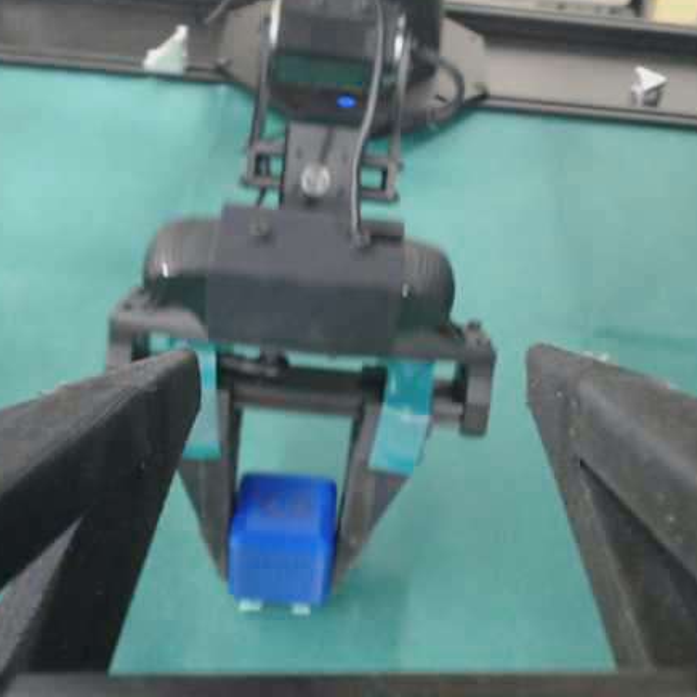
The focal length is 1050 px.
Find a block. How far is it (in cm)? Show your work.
Pixel: (282, 535)
Edges: (277, 605), (287, 475)
Size in pixels = sqrt((287 - 277)^2 + (605 - 475)^2) = 130 px
Physical size: about 4.8 cm
Depth = focal length * physical size / size in pixels = 1050 * 4.8 / 130 = 38.8 cm
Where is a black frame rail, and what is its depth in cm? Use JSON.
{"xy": [644, 66], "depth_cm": 82.7}
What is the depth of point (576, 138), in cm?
72.9
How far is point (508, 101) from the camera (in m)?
0.742
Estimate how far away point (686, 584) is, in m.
0.118
